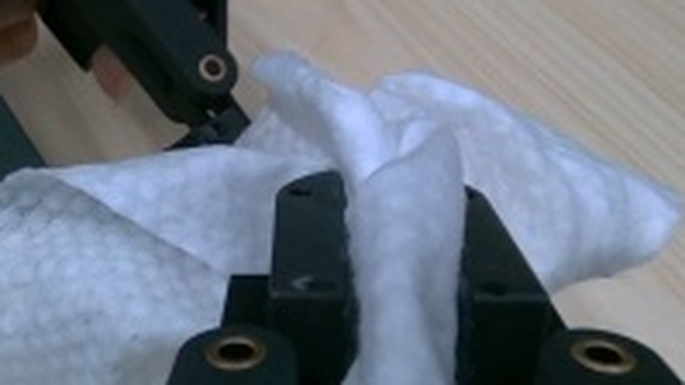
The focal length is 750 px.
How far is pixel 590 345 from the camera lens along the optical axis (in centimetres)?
7.3

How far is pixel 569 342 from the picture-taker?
73mm

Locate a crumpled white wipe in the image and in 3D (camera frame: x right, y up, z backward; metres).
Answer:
(87, 283), at (-0.033, -0.012, -0.095)

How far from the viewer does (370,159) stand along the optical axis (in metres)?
0.094

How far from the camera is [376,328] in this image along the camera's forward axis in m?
0.078

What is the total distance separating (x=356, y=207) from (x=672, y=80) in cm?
19.1

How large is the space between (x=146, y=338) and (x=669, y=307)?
147 mm

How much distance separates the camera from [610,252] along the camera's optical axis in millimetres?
113

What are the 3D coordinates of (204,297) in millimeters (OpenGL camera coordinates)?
(-18, -14, -98)

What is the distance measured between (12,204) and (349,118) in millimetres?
46

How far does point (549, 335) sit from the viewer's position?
0.078 meters

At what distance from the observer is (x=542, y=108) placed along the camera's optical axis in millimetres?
234

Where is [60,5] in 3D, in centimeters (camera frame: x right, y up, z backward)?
(-6.2, 4.1, -15.9)

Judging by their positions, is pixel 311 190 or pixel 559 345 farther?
pixel 311 190

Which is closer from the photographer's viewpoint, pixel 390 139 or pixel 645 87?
pixel 390 139

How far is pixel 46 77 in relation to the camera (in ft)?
0.743

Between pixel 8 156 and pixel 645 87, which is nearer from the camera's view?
pixel 8 156
